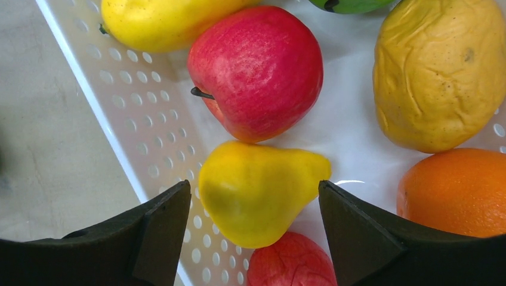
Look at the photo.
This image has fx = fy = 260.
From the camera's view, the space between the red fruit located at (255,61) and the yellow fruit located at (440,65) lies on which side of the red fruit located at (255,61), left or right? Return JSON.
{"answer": "right"}

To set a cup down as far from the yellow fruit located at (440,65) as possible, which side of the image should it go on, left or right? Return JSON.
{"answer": "left"}

